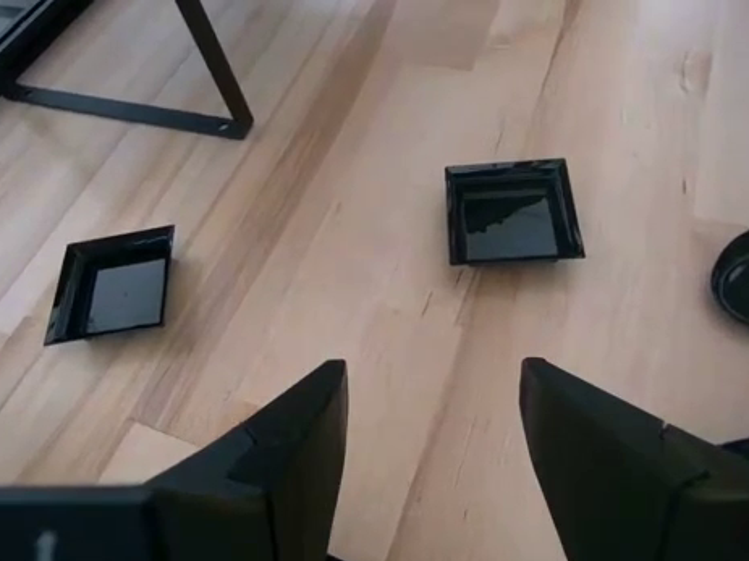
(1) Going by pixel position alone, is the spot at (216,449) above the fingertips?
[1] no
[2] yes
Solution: [1]
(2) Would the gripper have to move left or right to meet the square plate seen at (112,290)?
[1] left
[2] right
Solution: [1]
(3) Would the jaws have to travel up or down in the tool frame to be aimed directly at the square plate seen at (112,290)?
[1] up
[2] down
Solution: [2]
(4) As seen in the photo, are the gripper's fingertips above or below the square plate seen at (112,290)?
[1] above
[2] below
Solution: [2]
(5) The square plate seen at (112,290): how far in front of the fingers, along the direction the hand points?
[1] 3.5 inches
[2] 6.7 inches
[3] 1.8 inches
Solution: [2]
